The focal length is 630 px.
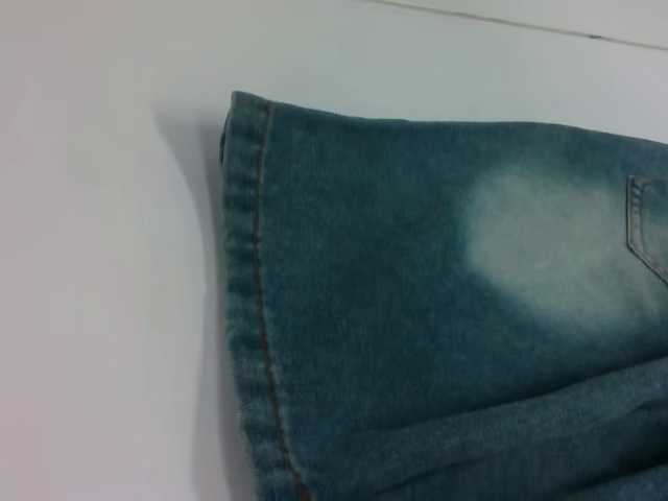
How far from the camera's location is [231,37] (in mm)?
321

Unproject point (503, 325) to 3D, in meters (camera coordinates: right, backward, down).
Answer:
(0.078, -0.283, 0.032)

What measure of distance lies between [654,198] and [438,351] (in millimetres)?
203

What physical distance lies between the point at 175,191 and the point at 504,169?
175 mm

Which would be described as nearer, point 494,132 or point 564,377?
point 564,377

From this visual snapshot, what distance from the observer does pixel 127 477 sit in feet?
0.621

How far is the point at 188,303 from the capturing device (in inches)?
9.01

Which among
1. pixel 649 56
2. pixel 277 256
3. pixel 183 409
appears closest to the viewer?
pixel 183 409

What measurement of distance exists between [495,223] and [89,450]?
0.693 feet

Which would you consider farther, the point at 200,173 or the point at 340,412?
the point at 200,173

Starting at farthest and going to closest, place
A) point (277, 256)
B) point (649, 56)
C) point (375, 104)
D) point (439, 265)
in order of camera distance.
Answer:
point (649, 56) > point (375, 104) > point (439, 265) > point (277, 256)

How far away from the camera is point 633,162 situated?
1.279ft

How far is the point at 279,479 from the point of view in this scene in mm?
195

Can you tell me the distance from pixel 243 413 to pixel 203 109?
143mm

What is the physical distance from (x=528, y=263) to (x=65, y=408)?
217mm

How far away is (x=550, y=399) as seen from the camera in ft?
0.778

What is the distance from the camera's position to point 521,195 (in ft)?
1.094

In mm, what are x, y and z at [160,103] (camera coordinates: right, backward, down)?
(-72, -277, -65)

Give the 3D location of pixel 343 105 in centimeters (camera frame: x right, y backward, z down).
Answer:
(0.8, -32.6, -7.6)

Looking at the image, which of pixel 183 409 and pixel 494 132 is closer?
pixel 183 409

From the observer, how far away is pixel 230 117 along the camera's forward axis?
261mm

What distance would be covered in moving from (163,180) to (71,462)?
0.374 ft

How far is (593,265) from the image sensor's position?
12.97 inches
